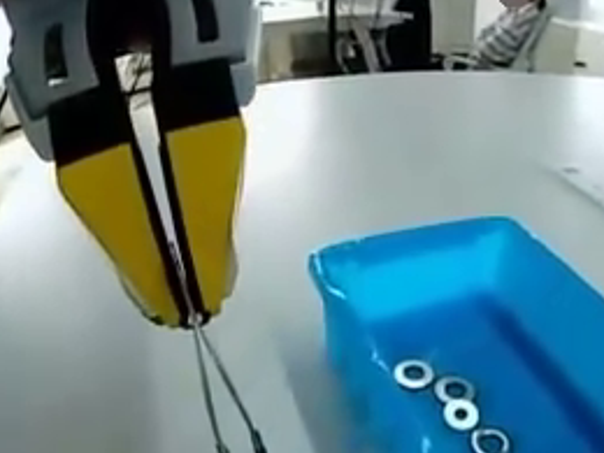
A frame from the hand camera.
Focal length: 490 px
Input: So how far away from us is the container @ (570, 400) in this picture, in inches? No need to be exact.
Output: 8 in.
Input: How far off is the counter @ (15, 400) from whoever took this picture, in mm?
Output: I'd say 238 mm.
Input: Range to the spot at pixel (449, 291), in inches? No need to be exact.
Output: Its depth is about 11 in.
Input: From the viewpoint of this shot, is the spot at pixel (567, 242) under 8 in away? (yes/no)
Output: No
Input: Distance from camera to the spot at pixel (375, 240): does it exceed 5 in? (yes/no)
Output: Yes
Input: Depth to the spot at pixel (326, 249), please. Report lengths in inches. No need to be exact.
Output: 10 in from the camera.
